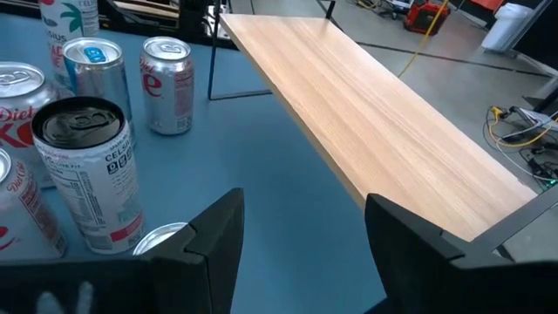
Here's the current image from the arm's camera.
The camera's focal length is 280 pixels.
If a person carried the white can at column 31, row 236 to the silver can at column 166, row 60, would they be moving it farther from the camera or closer to the camera? Return JSON. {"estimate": "farther"}
If the silver can at column 166, row 60 were picked up and set down at the white can at column 31, row 236, which way would it have moved across the image: left or right? Return JSON. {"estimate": "left"}
Gripper fingertips to the blue-and-silver can at column 93, row 60, straight line: more than 400 mm? Return JSON. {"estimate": false}
